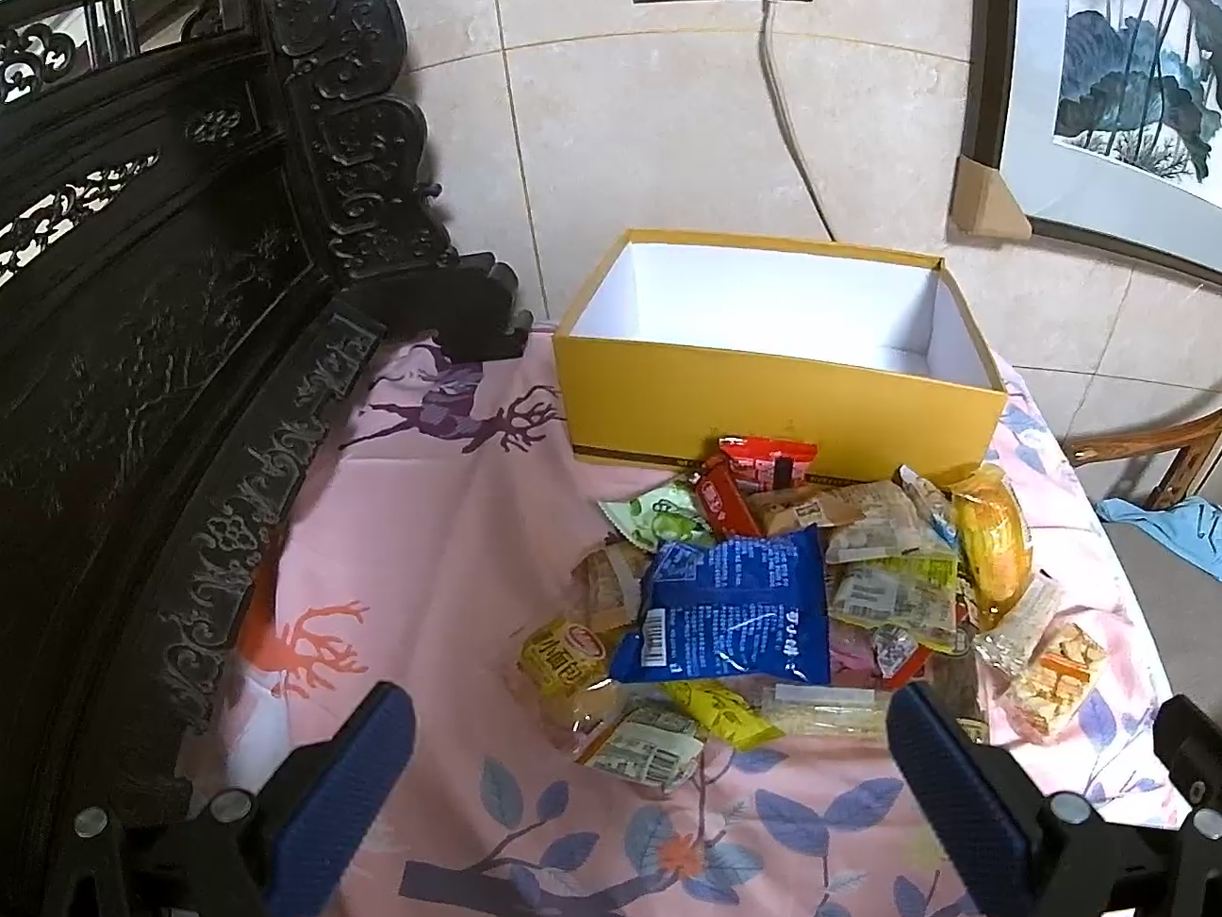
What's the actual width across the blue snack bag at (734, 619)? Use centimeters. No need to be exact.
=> 10
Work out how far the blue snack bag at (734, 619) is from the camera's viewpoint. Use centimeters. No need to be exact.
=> 29
